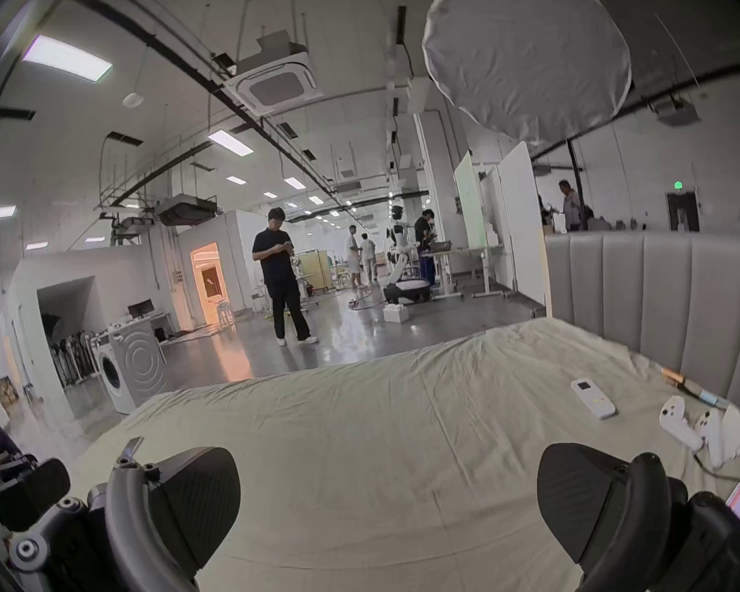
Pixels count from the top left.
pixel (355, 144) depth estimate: 701 cm.
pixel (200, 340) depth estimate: 516 cm.
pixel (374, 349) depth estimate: 252 cm.
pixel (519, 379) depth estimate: 60 cm.
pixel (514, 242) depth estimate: 299 cm.
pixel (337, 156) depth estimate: 720 cm.
